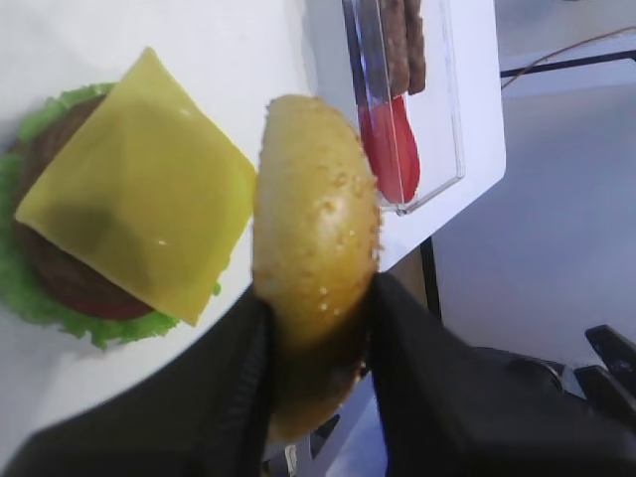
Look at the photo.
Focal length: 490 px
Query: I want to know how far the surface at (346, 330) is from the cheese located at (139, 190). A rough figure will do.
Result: About 12 centimetres.
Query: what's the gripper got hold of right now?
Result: a golden-brown bun top
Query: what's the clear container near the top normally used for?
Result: holding or storing items
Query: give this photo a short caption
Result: robot gripper assembling a burger
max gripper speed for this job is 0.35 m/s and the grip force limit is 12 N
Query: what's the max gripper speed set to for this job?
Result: the max gripper speed is 0.35 m/s.
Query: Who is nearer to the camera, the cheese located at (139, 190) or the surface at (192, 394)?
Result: The surface at (192, 394).
